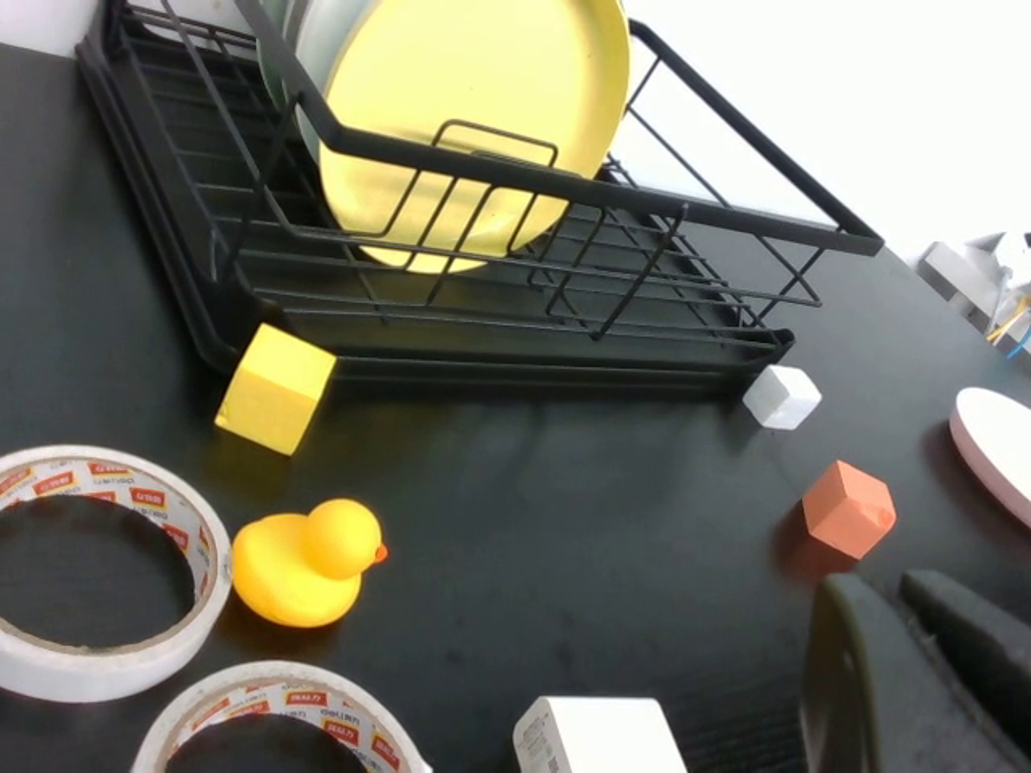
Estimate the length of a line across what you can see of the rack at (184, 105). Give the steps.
True span ≈ 46.0 cm
Edges: (133, 185), (865, 225)
Apparent span = sqrt((865 - 133)^2 + (225 - 185)^2) = 733 px
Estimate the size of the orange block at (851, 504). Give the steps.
True span ≈ 5.1 cm
Edges: (831, 546), (867, 474)
Apparent span = sqrt((867 - 831)^2 + (546 - 474)^2) = 80 px
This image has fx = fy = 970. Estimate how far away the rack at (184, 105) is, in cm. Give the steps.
Depth = focal length * true span / apparent span = 970 * 46.0 / 733 = 60.9 cm
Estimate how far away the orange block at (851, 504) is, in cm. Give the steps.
Depth = focal length * true span / apparent span = 970 * 5.1 / 80 = 61.8 cm
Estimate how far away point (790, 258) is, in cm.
96.3
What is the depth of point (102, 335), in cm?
42.8
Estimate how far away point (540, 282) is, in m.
0.623
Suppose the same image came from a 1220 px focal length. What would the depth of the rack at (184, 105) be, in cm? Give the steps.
Depth = focal length * true span / apparent span = 1220 * 46.0 / 733 = 76.6 cm
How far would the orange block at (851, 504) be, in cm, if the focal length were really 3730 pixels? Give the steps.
Depth = focal length * true span / apparent span = 3730 * 5.1 / 80 = 237.8 cm
